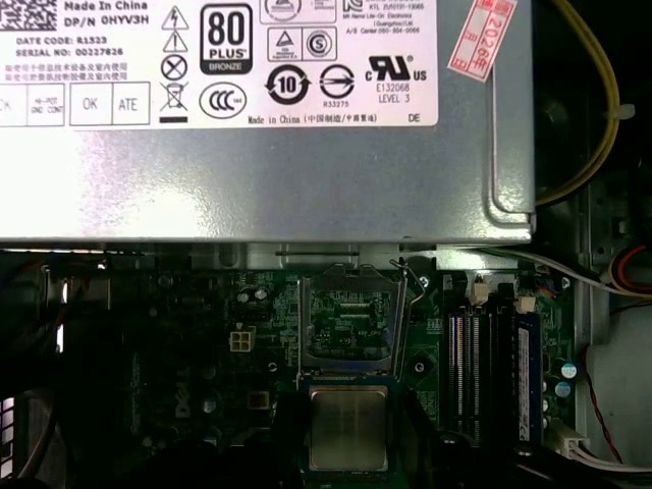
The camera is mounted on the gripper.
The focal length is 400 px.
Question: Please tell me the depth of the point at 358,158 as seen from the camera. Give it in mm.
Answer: The depth is 67 mm.

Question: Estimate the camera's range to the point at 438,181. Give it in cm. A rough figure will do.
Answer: The point at 438,181 sits about 7 cm away.

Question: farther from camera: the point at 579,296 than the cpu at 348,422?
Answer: yep

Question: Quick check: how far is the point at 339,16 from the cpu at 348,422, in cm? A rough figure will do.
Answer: About 13 cm apart.

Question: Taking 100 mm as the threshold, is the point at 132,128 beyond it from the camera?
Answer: nope

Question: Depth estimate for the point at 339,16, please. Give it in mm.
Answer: About 67 mm.

